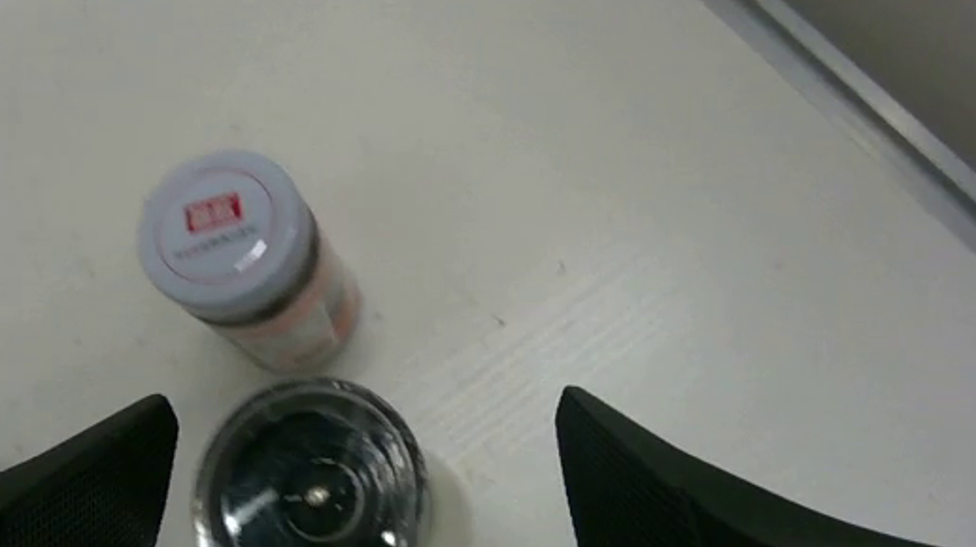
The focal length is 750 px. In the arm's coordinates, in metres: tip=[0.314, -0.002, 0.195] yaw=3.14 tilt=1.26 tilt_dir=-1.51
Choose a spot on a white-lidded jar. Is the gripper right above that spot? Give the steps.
White-lidded jar: pixel (231, 244)
Going straight down, the gripper lands at: (408, 451)
Offset right in the picture: about -0.068 m
Offset up in the picture: about 0.083 m
Picture right, in the arm's axes = (cos(yaw), sin(yaw)) = (cos(3.14), sin(3.14)) = (-1.000, 0.002)
Picture up, in the arm's axes = (-sin(yaw), cos(yaw)) = (-0.002, -1.000)
Move = offset right * picture right + offset up * picture up = -0.068 * (-1.000, 0.002) + 0.083 * (-0.002, -1.000) = (0.068, -0.083) m
New position = tip + move = (0.314, -0.002) + (0.068, -0.083) = (0.382, -0.085) m
Distance to move = sqrt(0.068^2 + (-0.083)^2) = 0.107 m
Lined up (within 0.02 m)? 0.107 >= 0.02, so no
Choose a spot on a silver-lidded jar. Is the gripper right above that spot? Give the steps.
Silver-lidded jar: pixel (312, 480)
Going straight down, the gripper lands at: (408, 451)
Offset right in the picture: about -0.026 m
Offset up in the picture: about -0.006 m
Picture right, in the arm's axes = (cos(yaw), sin(yaw)) = (cos(3.14), sin(3.14)) = (-1.000, 0.002)
Picture up, in the arm's axes = (-sin(yaw), cos(yaw)) = (-0.002, -1.000)
Move = offset right * picture right + offset up * picture up = -0.026 * (-1.000, 0.002) + (-0.006) * (-0.002, -1.000) = (0.026, 0.006) m
New position = tip + move = (0.314, -0.002) + (0.026, 0.006) = (0.340, 0.004) m
Distance to move = sqrt(0.026^2 + 0.006^2) = 0.027 m
Lined up (within 0.02 m)? 0.027 >= 0.02, so no
